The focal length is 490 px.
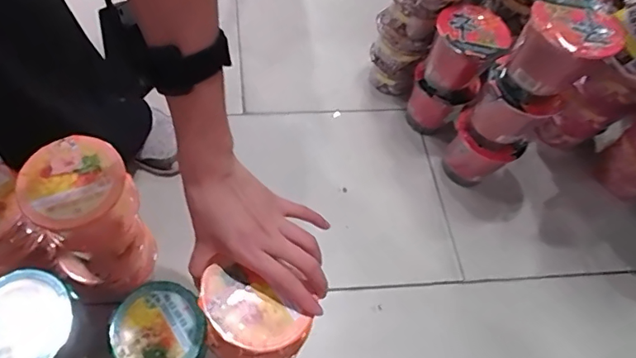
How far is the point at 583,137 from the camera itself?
2.774 ft

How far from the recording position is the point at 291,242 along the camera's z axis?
0.41 m

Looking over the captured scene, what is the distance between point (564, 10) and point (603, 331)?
1.515ft

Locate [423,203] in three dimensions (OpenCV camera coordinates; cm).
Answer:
(16.1, 3.6, 80.1)

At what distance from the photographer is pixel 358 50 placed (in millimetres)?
921

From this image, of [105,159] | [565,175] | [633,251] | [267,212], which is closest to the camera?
[267,212]

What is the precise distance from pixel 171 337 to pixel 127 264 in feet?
0.34

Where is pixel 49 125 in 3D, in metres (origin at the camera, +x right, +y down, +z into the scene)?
(-0.268, -0.053, 0.460)

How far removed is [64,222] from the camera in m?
0.43

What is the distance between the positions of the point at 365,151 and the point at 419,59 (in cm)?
17.6

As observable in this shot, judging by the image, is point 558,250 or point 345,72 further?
point 345,72

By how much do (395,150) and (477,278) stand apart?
0.755 ft

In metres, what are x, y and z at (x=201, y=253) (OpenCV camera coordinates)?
(-0.099, 0.062, 0.411)

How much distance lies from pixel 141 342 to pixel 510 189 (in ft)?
1.99

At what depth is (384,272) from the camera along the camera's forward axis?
74.7 cm

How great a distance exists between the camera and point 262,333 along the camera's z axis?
1.337 feet

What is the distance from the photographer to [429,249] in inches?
29.82

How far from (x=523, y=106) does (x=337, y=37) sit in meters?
0.43

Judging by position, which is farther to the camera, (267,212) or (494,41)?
(494,41)

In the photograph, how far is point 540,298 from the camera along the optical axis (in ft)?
2.52

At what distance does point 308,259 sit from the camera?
1.366ft

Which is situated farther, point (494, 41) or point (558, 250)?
point (558, 250)

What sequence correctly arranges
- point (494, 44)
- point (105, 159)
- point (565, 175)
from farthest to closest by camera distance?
point (565, 175), point (494, 44), point (105, 159)
